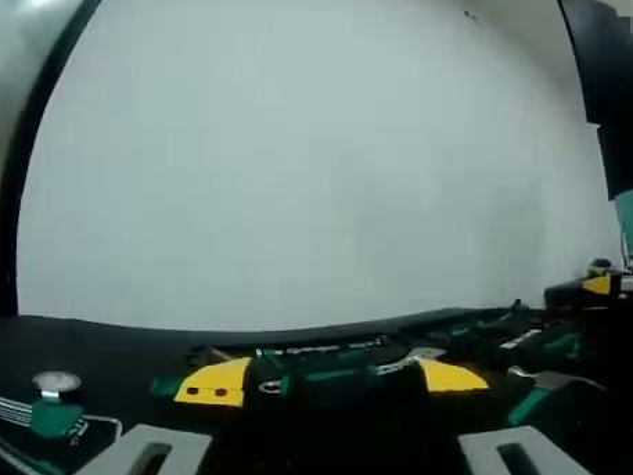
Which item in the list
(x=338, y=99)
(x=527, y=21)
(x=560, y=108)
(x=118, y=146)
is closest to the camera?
(x=118, y=146)

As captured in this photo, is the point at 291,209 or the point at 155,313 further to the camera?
the point at 291,209

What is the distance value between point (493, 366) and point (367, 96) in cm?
78.2

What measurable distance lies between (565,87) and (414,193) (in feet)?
7.290

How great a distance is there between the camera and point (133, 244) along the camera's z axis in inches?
20.97

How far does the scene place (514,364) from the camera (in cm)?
21.2

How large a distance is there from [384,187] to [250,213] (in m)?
0.366

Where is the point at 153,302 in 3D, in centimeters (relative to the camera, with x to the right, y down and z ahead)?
(-34.5, 13.6, 53.9)

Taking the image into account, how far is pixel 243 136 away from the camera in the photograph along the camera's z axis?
64.3cm

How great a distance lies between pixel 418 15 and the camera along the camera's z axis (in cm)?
94.1

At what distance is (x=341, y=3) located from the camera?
0.796 meters

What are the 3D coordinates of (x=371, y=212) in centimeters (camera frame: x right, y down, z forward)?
(14.3, -6.5, 75.2)

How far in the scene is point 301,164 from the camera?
0.692m

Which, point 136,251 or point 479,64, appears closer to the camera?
point 136,251

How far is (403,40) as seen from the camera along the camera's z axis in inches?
34.61

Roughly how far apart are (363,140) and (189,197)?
47.3 centimetres

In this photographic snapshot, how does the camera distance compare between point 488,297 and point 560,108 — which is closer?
point 488,297

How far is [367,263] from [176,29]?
834mm

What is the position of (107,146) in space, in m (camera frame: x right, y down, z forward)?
(-0.477, -0.202, 0.516)

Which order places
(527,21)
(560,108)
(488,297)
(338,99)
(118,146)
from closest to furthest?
(118,146)
(338,99)
(488,297)
(527,21)
(560,108)

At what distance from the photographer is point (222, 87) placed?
0.630m

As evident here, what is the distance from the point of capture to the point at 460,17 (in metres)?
1.070

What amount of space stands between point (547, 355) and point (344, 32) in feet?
3.234
